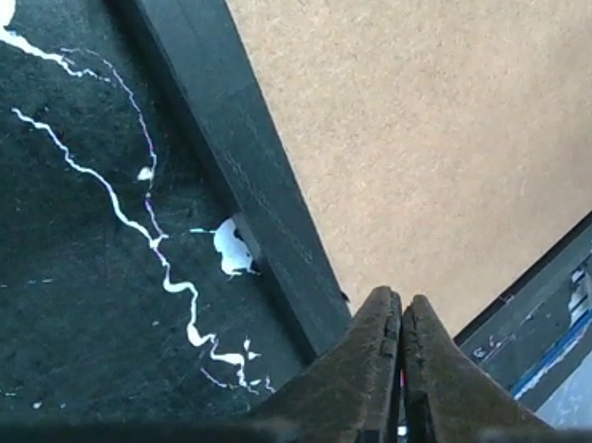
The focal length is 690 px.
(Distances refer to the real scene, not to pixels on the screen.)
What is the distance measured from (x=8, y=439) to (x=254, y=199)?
134 millimetres

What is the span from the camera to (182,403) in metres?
0.21

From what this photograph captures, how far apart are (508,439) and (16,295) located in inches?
5.70

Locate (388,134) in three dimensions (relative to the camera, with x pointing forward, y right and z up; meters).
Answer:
(0.189, 0.026, 0.024)

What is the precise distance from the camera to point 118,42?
0.463 ft

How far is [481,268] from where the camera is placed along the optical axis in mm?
265

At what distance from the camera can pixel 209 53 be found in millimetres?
142

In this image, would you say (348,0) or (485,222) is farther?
(485,222)

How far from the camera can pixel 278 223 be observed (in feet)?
0.59

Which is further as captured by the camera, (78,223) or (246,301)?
(246,301)

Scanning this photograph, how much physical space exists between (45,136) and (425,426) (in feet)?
0.33

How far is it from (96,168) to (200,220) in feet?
0.11

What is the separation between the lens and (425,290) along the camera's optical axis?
0.809 ft

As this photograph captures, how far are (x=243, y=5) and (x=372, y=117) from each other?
0.05 meters

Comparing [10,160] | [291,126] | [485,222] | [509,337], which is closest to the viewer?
[10,160]

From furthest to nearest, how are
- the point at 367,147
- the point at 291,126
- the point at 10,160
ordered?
the point at 367,147, the point at 291,126, the point at 10,160

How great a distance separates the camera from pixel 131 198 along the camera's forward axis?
162mm

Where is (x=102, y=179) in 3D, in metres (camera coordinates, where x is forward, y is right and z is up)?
(0.156, -0.040, 0.009)

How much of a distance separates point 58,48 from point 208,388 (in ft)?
0.38

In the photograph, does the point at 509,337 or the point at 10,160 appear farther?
the point at 509,337

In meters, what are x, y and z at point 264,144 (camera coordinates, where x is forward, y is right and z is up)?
(0.162, -0.007, 0.018)

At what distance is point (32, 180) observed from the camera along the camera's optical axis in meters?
0.15

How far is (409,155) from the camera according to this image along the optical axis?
19.9 cm
